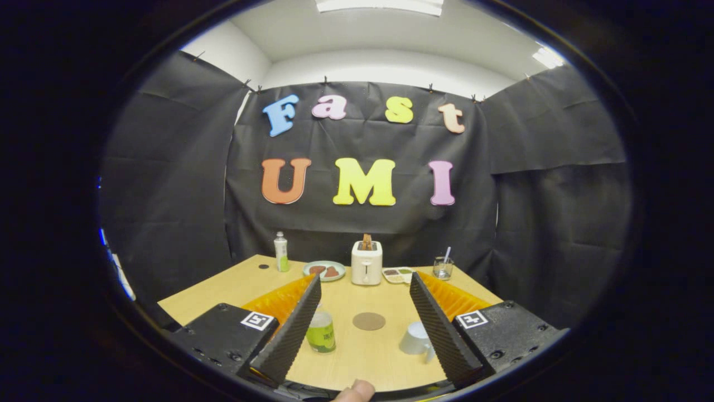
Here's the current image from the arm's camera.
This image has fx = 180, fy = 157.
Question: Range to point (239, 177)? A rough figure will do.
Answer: approximately 91 cm

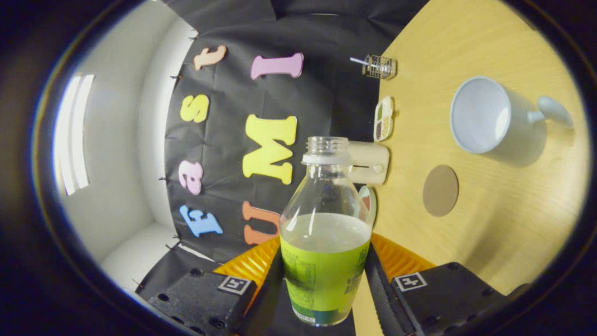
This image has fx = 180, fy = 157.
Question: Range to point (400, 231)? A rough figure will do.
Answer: approximately 35 cm

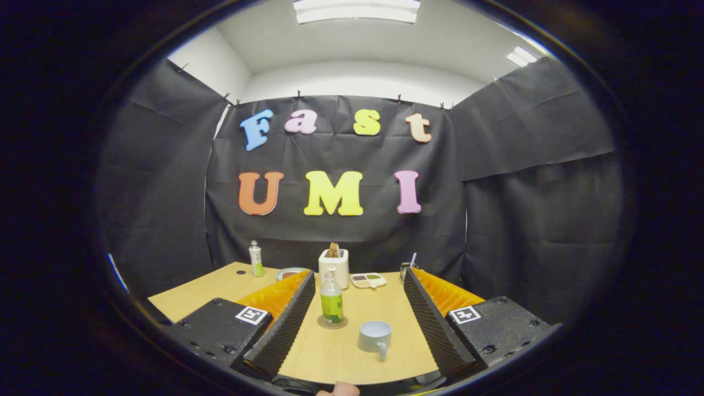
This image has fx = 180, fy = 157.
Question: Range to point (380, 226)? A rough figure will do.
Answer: approximately 100 cm

